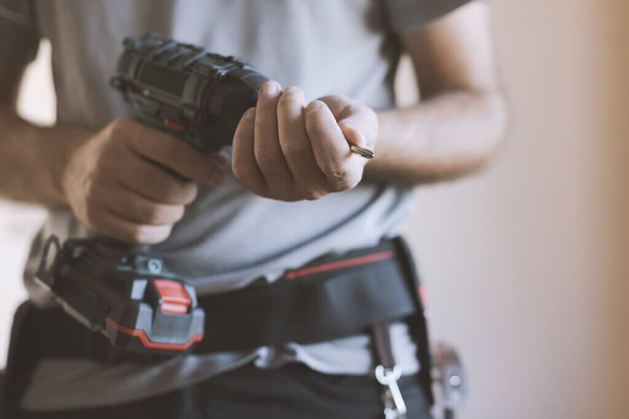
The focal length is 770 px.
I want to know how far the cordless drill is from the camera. 54.4 cm
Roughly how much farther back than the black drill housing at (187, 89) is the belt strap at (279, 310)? 8.5 cm
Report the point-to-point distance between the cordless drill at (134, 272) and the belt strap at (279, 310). 13.1 cm
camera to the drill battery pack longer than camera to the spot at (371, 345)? No
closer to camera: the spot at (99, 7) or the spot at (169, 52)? The spot at (169, 52)
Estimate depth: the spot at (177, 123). 56.1 cm
